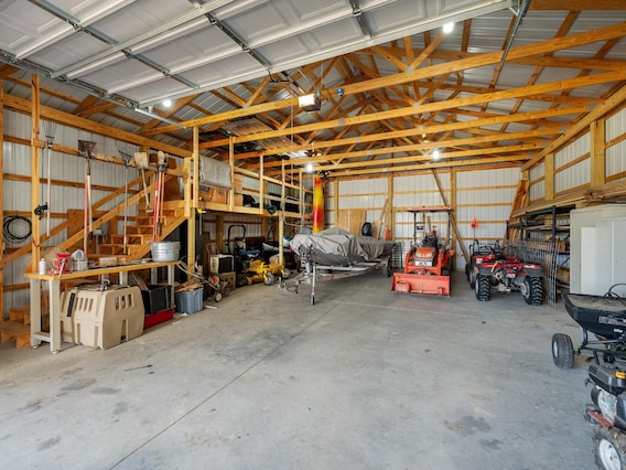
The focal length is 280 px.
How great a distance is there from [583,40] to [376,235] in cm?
1016

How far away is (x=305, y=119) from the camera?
9975mm

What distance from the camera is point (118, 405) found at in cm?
270

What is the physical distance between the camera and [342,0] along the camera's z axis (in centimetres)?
247

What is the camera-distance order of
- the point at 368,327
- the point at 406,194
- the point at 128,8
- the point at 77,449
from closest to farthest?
1. the point at 77,449
2. the point at 128,8
3. the point at 368,327
4. the point at 406,194

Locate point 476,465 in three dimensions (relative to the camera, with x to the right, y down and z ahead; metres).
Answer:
(1.16, 1.63, 1.95)

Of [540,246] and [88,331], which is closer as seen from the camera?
[88,331]

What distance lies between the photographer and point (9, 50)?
3.10 meters

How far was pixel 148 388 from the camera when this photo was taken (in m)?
2.99

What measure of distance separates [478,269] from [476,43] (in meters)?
4.87

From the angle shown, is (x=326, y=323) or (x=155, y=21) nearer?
(x=155, y=21)

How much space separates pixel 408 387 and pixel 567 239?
7.32m

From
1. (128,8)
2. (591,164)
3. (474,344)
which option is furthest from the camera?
(591,164)

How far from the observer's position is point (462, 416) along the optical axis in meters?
2.48

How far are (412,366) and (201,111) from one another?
25.8 feet

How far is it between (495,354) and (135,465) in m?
4.14

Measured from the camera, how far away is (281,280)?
838 centimetres

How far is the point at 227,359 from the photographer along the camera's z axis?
12.2 feet

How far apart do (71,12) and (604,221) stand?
734cm

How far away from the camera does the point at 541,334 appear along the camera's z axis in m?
4.46

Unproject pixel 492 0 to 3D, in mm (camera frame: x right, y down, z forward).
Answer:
(1621, -2116, 2487)

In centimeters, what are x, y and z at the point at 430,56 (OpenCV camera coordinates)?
(264, -400, 620)

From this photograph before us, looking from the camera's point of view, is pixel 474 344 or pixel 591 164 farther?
pixel 591 164
